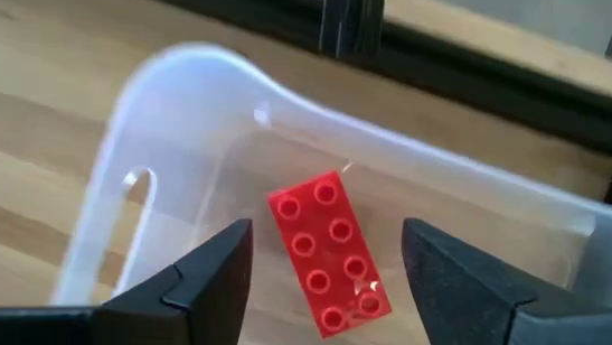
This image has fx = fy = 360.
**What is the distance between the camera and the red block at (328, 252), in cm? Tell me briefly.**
15 cm.

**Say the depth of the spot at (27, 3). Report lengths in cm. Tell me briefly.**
18 cm from the camera.

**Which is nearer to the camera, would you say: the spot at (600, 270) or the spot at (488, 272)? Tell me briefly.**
The spot at (488, 272) sits closer.

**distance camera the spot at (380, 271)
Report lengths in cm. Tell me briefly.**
18 cm from the camera.

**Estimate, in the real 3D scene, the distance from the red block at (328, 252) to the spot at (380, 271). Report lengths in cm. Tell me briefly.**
Roughly 4 cm in a straight line.

